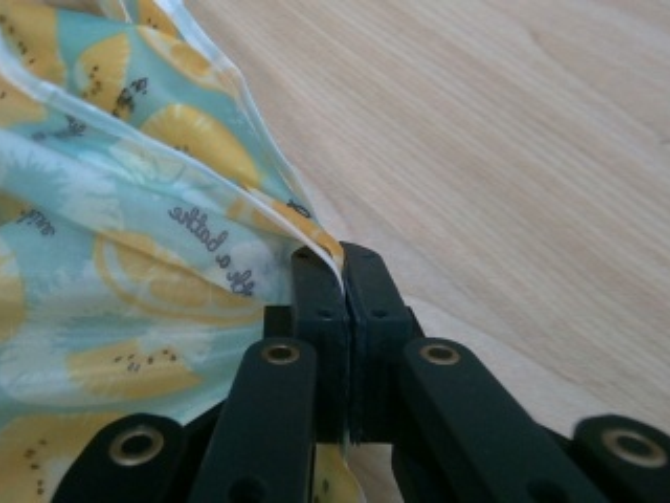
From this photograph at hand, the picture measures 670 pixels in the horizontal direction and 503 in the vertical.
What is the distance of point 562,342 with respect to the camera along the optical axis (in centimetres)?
12.6

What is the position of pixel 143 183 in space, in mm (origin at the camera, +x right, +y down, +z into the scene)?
(-49, -18, 113)

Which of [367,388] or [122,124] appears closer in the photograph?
[367,388]

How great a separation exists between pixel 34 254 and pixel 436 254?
0.107 metres

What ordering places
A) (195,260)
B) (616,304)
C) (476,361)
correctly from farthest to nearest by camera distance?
(616,304) → (195,260) → (476,361)

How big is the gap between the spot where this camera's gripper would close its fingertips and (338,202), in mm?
38

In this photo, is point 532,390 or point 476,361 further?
point 532,390

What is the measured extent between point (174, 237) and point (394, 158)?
0.076 m

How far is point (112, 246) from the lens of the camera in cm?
10.9

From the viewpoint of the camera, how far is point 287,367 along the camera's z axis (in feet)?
0.220

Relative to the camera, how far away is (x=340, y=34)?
0.562ft

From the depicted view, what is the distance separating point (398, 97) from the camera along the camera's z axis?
0.159 m

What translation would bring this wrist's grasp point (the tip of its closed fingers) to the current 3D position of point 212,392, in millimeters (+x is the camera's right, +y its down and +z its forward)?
(-26, 26, -12)

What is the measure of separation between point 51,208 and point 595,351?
14.5 cm

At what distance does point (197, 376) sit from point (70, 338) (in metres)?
0.033

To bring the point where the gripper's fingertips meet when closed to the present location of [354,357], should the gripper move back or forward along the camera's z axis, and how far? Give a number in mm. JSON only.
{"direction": "back", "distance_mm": 33}

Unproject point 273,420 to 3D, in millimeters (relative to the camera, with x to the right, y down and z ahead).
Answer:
(-8, 21, 56)

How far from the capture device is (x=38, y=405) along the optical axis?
9.3cm

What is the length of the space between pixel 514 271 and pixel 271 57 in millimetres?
113

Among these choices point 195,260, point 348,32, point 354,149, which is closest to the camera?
point 195,260

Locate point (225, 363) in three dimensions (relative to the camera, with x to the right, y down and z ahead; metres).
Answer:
(-0.026, 0.026, 0.104)

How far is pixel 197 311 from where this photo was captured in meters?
0.111

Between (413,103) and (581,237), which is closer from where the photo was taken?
(581,237)

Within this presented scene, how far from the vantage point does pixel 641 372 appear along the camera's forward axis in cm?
12.3

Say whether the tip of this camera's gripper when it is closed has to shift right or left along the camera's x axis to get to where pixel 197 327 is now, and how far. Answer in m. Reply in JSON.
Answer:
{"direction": "left", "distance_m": 0.032}

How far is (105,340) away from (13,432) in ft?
0.086

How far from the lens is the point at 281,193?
0.403 feet
